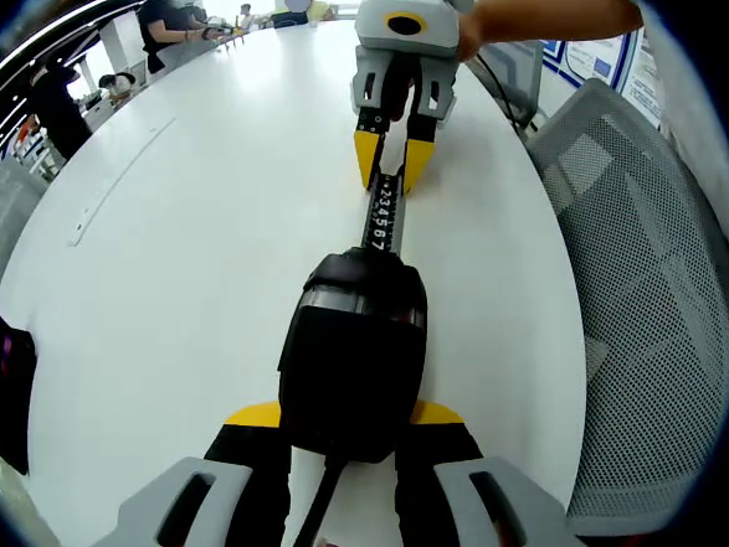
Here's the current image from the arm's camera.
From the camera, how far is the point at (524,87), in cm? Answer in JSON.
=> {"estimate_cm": 84.4}
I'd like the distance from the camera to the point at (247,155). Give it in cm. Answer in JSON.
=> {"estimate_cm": 25.2}
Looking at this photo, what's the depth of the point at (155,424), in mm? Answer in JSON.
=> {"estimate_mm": 121}
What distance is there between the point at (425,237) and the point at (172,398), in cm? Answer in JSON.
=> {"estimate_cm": 22.6}
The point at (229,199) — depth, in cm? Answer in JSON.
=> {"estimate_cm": 21.8}
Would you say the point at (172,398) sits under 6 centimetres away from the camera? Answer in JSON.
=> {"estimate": false}
